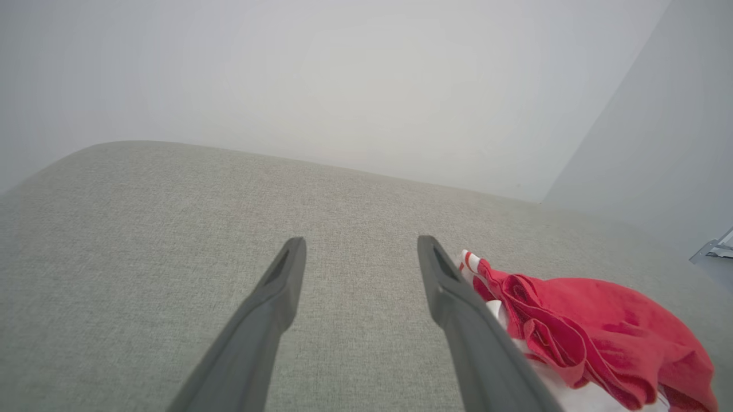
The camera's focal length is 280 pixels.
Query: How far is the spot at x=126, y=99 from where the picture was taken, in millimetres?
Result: Around 548 millimeters.
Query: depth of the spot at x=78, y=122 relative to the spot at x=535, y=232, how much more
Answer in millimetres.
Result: Around 166 millimeters.
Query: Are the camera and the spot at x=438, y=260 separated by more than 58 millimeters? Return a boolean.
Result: True
